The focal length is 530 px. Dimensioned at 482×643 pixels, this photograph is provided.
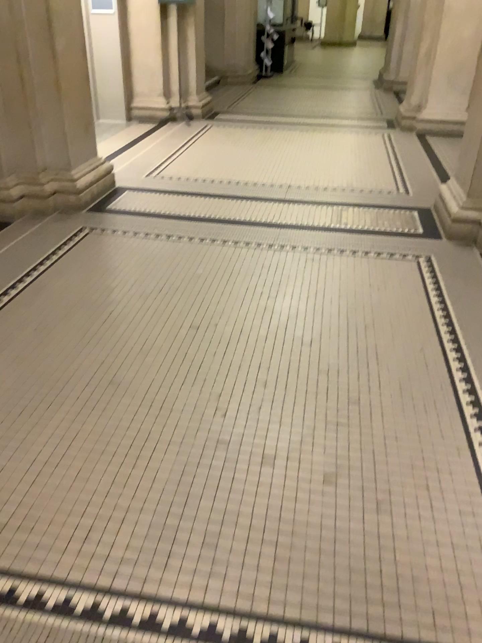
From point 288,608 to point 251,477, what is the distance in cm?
47

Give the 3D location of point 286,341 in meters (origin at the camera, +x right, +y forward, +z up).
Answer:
(0.23, 2.60, -0.13)

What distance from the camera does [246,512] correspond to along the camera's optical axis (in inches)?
67.1

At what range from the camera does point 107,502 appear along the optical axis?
5.68 ft

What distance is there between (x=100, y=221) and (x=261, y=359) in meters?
2.14

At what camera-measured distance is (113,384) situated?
7.44ft

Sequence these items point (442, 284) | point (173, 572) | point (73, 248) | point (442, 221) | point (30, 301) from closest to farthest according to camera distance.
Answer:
point (173, 572)
point (30, 301)
point (442, 284)
point (73, 248)
point (442, 221)

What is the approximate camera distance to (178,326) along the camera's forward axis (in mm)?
2701

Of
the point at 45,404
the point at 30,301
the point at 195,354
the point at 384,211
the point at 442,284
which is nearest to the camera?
the point at 45,404

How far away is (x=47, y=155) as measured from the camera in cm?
404

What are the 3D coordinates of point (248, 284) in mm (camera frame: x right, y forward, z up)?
(50, 3143, 181)

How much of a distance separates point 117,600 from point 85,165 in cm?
360

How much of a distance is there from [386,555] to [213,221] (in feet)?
9.55

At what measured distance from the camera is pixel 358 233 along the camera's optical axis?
390 centimetres

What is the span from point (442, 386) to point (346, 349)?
462 millimetres

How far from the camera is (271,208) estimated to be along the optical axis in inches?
171

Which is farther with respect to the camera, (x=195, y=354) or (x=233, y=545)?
(x=195, y=354)

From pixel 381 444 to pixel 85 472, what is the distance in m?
1.08

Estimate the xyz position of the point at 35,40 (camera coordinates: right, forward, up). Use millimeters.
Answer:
(-1418, 3693, 1899)

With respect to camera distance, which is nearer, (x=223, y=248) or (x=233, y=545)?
(x=233, y=545)

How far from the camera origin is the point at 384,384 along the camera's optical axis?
7.62 ft

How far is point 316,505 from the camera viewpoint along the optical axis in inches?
68.5

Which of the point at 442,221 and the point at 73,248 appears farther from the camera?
the point at 442,221
